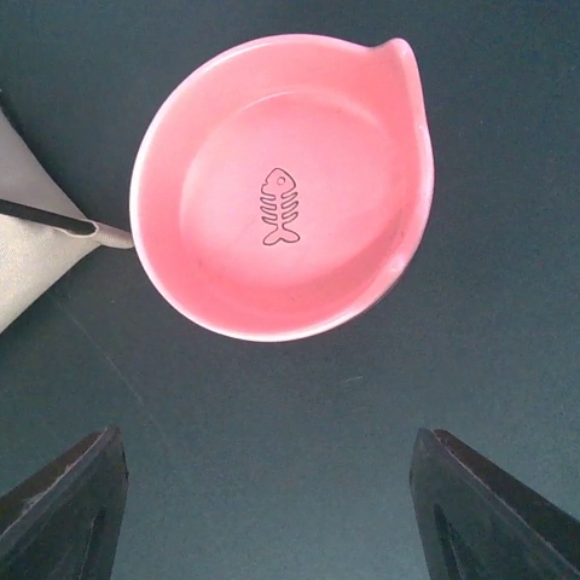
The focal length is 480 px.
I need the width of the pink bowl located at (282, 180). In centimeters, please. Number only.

12.5

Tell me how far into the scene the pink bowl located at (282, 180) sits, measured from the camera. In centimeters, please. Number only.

21.9

